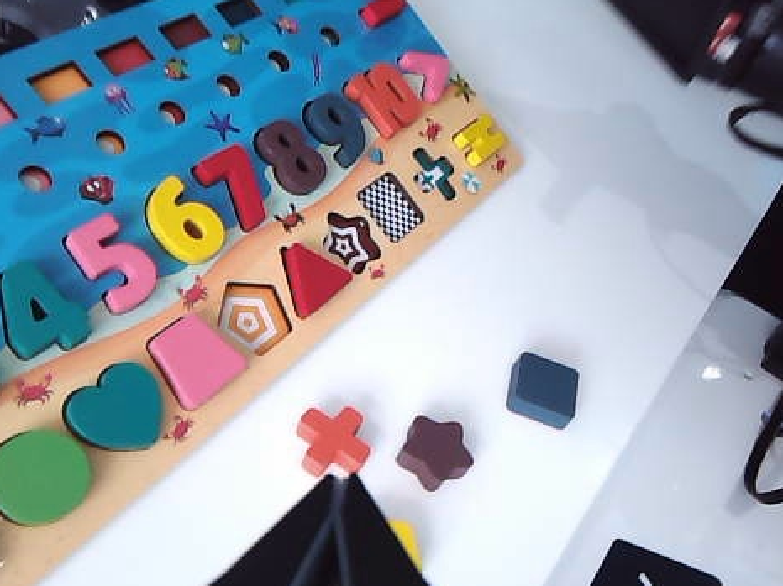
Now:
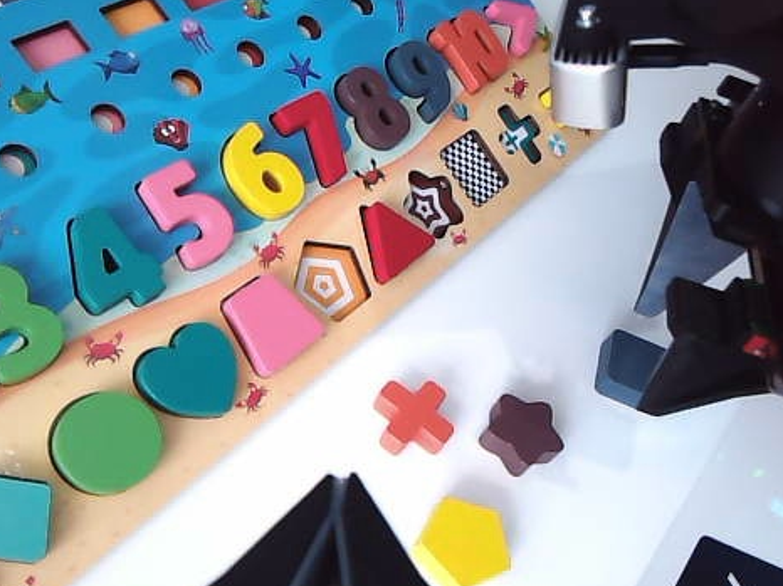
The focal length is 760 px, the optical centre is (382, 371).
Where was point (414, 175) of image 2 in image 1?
[332, 216]
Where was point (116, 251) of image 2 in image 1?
[44, 300]
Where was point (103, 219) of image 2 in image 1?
[31, 271]
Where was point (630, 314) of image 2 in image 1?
[537, 337]
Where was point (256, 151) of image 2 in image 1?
[177, 202]
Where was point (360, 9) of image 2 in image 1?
[277, 66]
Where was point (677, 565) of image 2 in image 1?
[591, 565]
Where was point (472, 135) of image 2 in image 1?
[389, 176]
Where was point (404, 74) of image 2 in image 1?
[320, 125]
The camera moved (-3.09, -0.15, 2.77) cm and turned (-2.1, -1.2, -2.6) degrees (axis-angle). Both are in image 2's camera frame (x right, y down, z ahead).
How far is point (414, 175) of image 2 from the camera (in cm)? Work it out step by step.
In image 1: (332, 216)
Lens distortion: small
Corrected for the turn = (332, 216) rotated by (2.1, 1.2, 2.6) degrees = (355, 185)
Disparity in x = 355 - 414 = -59 px
Pixels from centre = 355 - 382 = -27 px
Depth = (focal length * move right - pixels from centre * move ahead) / disparity = (760 * (-3.09) - (-27) * 2.77) / (-59) = (-2348.4 - (-74.79)) / (-59) = -2273.61 / (-59) = 38.5 cm
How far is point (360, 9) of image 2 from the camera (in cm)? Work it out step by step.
In image 1: (277, 66)
Lens distortion: small
Corrected for the turn = (277, 66) rotated by (2.1, 1.2, 2.6) degrees = (306, 30)
Disparity in x = 306 - 360 = -54 px
Pixels from centre = 306 - 382 = -76 px
Depth = (focal length * move right - pixels from centre * move ahead) / disparity = (760 * (-3.09) - (-76) * 2.77) / (-54) = (-2348.4 - (-210.52)) / (-54) = -2137.88 / (-54) = 39.6 cm
